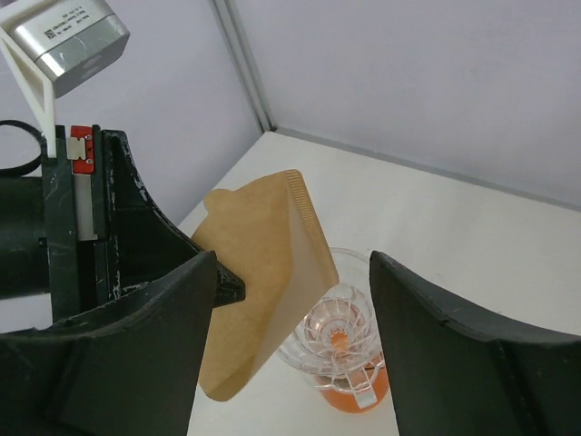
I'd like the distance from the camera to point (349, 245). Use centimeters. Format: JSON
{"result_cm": 54.9}
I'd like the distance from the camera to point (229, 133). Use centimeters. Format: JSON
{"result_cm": 74.9}
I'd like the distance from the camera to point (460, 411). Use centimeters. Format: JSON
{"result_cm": 7.0}
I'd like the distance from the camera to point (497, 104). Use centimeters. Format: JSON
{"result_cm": 47.0}
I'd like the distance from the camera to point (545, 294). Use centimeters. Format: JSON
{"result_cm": 43.2}
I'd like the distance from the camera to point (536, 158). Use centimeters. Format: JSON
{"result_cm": 49.3}
